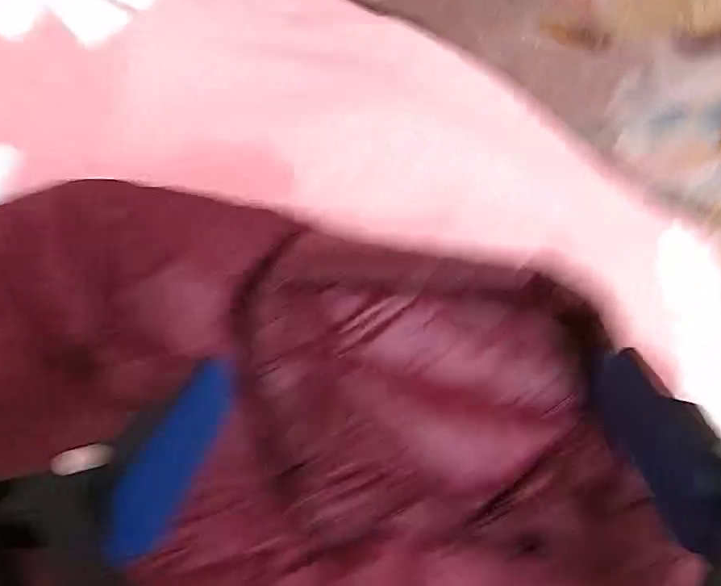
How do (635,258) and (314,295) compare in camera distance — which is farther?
(635,258)

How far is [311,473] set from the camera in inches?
7.37

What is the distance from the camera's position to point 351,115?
26.3 centimetres

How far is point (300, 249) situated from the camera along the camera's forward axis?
0.21m

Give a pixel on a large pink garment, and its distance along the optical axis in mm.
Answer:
(265,93), 248 mm

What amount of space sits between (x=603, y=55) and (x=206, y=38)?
0.26 metres

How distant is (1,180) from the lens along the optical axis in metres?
0.17

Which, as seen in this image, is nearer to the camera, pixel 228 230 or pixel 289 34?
pixel 228 230

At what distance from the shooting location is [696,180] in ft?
1.26

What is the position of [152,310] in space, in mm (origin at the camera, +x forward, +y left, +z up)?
(179, 79, -9)

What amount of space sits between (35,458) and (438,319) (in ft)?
0.63

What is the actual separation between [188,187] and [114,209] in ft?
0.14

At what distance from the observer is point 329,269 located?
0.652 ft

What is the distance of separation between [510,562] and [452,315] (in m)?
0.13

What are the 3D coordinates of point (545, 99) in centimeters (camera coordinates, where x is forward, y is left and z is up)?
(34.7, -14.3, 14.8)

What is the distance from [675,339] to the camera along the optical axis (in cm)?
38.6

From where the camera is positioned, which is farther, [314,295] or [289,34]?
[289,34]

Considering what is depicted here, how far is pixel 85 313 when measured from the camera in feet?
0.54
